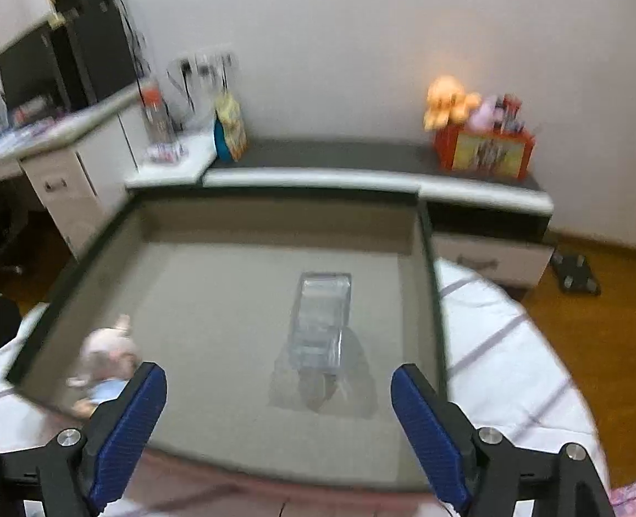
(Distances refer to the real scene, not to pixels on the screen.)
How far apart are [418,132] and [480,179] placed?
0.308 meters

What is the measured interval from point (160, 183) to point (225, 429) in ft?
3.233

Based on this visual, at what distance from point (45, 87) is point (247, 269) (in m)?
1.460

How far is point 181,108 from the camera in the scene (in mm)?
1185

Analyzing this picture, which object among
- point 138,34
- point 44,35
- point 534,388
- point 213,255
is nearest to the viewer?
point 534,388

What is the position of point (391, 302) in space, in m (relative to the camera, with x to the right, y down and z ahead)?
(0.057, 0.033, 0.254)

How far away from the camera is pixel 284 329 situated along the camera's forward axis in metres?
0.239

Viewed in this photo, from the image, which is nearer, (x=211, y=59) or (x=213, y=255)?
(x=213, y=255)

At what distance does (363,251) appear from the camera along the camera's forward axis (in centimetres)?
29.7

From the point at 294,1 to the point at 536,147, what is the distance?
1.032 metres

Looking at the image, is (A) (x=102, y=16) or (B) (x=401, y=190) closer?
(B) (x=401, y=190)

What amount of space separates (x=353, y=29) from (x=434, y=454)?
3.906 ft

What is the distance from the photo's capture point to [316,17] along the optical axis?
923 millimetres

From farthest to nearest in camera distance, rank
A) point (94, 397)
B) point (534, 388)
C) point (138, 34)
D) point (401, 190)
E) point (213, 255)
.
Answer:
point (138, 34) > point (213, 255) > point (401, 190) > point (534, 388) > point (94, 397)

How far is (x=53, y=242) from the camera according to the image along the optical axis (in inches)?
58.96

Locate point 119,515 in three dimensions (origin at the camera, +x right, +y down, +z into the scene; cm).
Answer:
(-11.6, 15.6, 13.4)

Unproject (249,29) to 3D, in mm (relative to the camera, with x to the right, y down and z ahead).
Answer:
(-208, -798, 965)

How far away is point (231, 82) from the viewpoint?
3.644 ft

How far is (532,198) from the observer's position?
0.917m

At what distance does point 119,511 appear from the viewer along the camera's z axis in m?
0.136

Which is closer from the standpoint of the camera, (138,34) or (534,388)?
(534,388)

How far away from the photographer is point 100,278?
0.253 m

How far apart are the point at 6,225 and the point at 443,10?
83.58 inches
